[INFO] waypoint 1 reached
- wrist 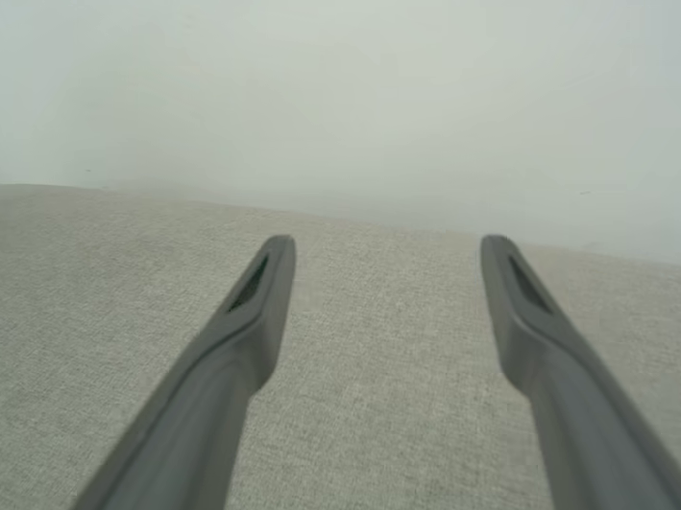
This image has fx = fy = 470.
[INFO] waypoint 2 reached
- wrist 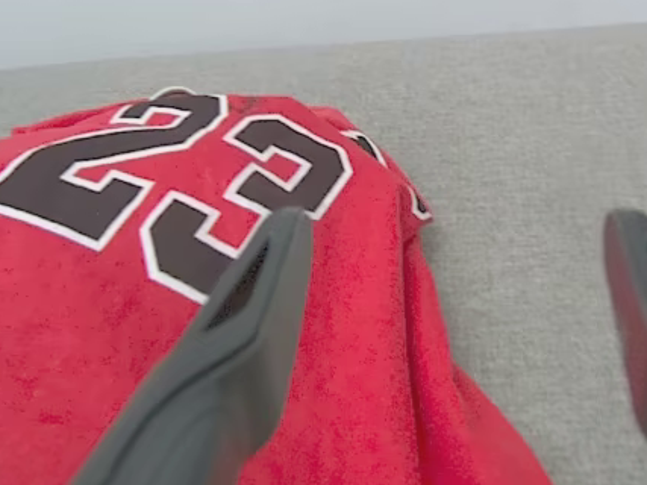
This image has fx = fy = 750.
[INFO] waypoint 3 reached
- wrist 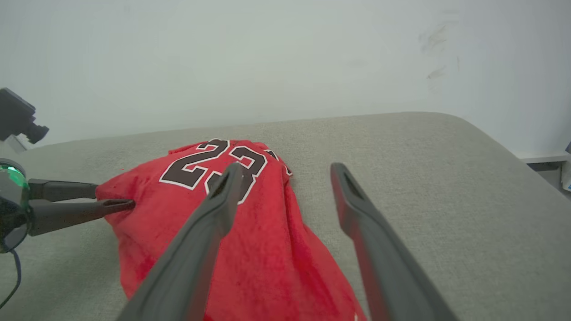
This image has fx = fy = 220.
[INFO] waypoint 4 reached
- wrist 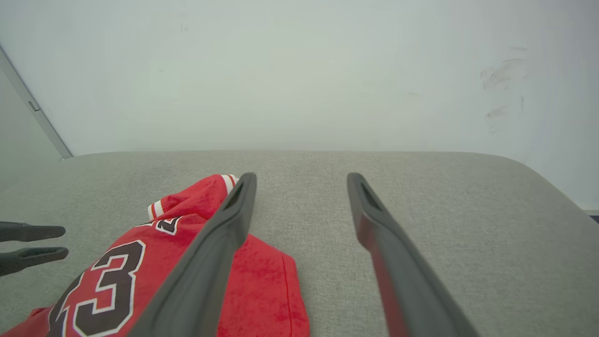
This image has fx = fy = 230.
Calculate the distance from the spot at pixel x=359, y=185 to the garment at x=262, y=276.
approx. 0.164 m
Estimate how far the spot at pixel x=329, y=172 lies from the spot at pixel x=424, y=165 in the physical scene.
approx. 0.171 m
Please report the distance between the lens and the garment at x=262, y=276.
approx. 0.214 m
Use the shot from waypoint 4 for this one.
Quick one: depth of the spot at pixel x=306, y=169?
approx. 0.412 m
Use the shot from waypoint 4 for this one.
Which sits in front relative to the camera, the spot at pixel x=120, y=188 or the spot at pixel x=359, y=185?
the spot at pixel x=359, y=185
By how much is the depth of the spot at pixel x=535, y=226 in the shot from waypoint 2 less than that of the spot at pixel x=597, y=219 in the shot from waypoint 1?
0.220 m
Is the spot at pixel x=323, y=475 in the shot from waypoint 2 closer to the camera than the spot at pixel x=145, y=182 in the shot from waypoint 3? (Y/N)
Y
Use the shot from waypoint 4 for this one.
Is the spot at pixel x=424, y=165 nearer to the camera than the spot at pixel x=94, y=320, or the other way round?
the spot at pixel x=94, y=320
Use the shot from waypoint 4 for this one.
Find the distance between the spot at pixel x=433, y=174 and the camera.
approx. 0.377 m
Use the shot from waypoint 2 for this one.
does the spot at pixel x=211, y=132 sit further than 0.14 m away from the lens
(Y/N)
Y
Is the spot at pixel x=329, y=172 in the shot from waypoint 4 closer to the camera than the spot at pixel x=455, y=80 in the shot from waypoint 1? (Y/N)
Y
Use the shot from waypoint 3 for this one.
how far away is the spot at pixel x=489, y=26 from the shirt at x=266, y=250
approx. 0.709 m
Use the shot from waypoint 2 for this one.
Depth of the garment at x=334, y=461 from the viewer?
approx. 0.204 m
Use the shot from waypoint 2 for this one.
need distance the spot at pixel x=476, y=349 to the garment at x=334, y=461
approx. 0.074 m
